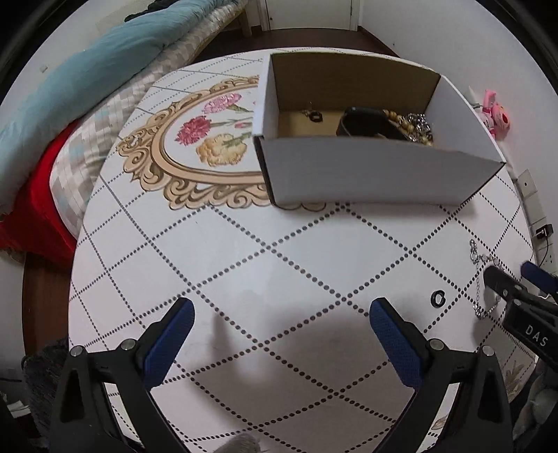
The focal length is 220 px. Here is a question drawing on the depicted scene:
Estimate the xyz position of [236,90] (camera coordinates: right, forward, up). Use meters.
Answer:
(-0.057, 0.224, 0.188)

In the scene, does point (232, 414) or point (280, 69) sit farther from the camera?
point (280, 69)

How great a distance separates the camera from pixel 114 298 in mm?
145

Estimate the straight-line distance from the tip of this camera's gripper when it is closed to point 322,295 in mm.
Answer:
28

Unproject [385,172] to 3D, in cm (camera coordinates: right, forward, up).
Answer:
(6.5, 11.6, 3.9)

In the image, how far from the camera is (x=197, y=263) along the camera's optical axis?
5.92 inches

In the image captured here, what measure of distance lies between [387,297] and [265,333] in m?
0.087

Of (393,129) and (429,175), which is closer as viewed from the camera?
(429,175)

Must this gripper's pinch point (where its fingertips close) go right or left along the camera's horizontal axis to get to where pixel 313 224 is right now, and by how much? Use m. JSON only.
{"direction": "right", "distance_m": 0.023}

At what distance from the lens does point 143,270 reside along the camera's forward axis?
152 mm

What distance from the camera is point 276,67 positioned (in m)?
0.147

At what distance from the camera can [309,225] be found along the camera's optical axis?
15.3 cm

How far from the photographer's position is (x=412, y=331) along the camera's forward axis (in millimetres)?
73

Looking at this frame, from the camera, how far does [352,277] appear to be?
13.8 centimetres

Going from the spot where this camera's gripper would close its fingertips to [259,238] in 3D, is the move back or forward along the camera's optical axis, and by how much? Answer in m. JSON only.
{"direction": "forward", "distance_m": 0.022}

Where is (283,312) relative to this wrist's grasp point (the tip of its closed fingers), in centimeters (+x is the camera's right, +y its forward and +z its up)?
(0.2, 0.4, -1.5)

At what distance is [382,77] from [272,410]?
0.955 ft

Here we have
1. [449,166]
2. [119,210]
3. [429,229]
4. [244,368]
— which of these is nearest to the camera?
[449,166]

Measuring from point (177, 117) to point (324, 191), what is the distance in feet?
0.703

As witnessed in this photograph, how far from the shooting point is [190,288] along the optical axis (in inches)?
5.68

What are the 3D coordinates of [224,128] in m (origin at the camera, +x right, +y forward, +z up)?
(-0.059, 0.197, 0.113)

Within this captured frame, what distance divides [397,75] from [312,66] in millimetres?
83

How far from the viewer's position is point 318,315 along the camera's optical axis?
0.131 meters

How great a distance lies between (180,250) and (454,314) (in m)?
0.223

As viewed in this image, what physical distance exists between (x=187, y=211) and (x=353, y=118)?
0.529 ft

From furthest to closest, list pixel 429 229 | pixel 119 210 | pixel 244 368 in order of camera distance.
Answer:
pixel 119 210 → pixel 429 229 → pixel 244 368

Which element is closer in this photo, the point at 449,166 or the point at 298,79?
the point at 449,166
